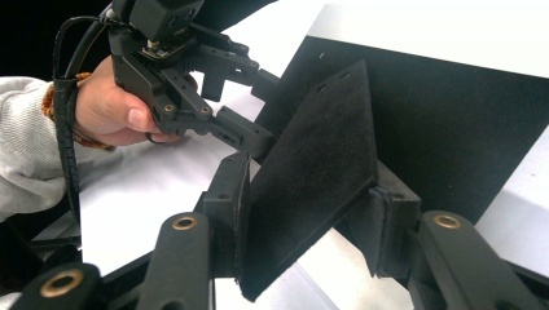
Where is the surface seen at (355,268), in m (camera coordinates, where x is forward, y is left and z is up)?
(0.147, -0.043, -0.060)

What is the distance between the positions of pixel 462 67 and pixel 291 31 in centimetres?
31.9

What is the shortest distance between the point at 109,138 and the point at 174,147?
0.058 metres

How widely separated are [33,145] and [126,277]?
27.1 cm

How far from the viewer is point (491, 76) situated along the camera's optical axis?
0.341 ft

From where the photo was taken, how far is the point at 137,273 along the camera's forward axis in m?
0.063

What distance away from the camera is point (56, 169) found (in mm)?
276

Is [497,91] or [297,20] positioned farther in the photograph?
[297,20]

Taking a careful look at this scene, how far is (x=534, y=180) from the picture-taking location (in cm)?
14.9

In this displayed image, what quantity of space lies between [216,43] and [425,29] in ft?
0.708

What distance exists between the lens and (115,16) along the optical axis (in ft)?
0.614

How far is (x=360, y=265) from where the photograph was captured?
147 mm

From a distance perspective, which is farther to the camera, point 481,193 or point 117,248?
point 117,248

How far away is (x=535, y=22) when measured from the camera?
0.790 ft

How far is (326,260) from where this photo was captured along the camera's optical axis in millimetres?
155

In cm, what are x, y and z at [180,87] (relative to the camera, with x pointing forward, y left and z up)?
(18.9, 6.3, 4.6)

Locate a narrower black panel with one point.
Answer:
(317, 162)

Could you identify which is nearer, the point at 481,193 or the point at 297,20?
the point at 481,193
